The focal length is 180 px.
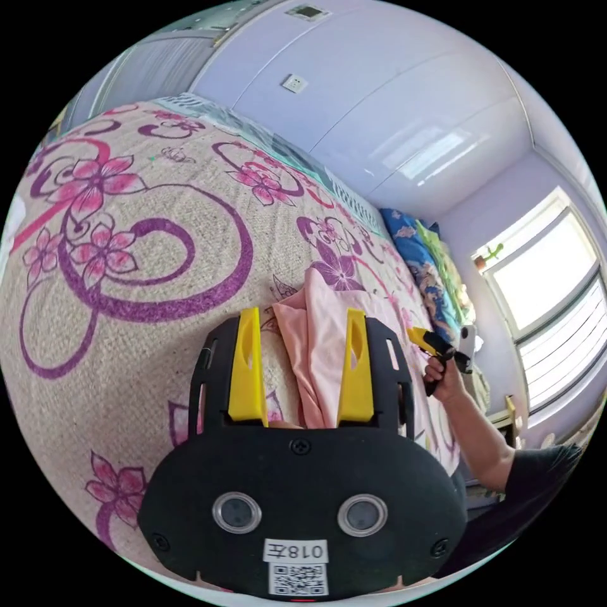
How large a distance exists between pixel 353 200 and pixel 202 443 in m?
1.190

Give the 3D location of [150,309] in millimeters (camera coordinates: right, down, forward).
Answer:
(-124, 0, 109)

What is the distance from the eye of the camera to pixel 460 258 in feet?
3.846

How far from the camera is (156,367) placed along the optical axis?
9.8 cm

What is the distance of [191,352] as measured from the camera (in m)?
0.122

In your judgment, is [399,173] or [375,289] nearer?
[375,289]

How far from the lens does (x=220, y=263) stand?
17.4 centimetres

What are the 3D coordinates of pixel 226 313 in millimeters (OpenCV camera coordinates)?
(-74, 4, 156)

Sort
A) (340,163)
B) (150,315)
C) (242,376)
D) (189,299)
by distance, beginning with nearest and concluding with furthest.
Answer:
(242,376), (150,315), (189,299), (340,163)

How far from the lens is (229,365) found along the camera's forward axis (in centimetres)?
7.9

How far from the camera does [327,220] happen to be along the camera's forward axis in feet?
1.372

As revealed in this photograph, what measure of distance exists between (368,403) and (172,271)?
17.9cm

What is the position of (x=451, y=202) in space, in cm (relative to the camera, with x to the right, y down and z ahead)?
(138.5, -102.2, 116.2)

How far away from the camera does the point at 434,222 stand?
1313mm

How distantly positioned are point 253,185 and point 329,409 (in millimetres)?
381

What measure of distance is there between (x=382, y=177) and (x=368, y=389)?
1514 millimetres

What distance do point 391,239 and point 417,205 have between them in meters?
0.636

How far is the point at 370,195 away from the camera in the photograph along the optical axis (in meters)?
1.182

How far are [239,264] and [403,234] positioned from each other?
120.9 centimetres

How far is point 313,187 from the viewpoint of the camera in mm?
496

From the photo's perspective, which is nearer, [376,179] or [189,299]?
[189,299]

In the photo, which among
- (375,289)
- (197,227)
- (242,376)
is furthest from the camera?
(375,289)
